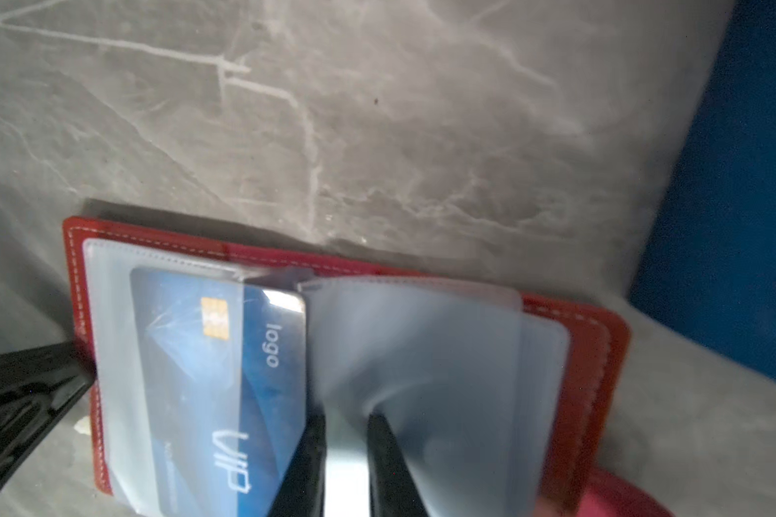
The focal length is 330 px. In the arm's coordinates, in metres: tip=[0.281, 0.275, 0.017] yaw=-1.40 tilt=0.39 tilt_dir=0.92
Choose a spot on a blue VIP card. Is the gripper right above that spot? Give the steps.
Blue VIP card: pixel (207, 393)
Going straight down, the gripper lands at: (340, 432)
Offset right in the image ≈ -0.039 m
Offset up in the image ≈ 0.007 m
Image right, in the arm's axes = (cos(yaw), sin(yaw)) = (cos(-1.40), sin(-1.40)) = (0.170, -0.985)
Image up, in the arm's axes = (-sin(yaw), cos(yaw)) = (0.985, 0.170)
Move = offset right × image right + offset up × image up = -0.039 × (0.170, -0.985) + 0.007 × (0.985, 0.170) = (0.000, 0.040) m
New position = tip + move = (0.281, 0.275) + (0.000, 0.040) = (0.281, 0.315) m
Distance to move = √(0.000² + 0.040²) = 0.040 m
Lined up (within 0.02 m)? 0.040 ≥ 0.02, so no
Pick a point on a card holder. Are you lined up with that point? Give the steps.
Card holder: pixel (76, 286)
Going straight down, the gripper lands at: (340, 432)
Offset right in the image ≈ -0.091 m
Offset up in the image ≈ 0.034 m
Image right, in the arm's axes = (cos(yaw), sin(yaw)) = (cos(-1.40), sin(-1.40)) = (0.170, -0.985)
Image up, in the arm's axes = (-sin(yaw), cos(yaw)) = (0.985, 0.170)
Move = offset right × image right + offset up × image up = -0.091 × (0.170, -0.985) + 0.034 × (0.985, 0.170) = (0.018, 0.095) m
New position = tip + move = (0.281, 0.275) + (0.018, 0.095) = (0.299, 0.370) m
Distance to move = √(0.018² + 0.095²) = 0.097 m
Lined up (within 0.02 m)? 0.097 ≥ 0.02, so no
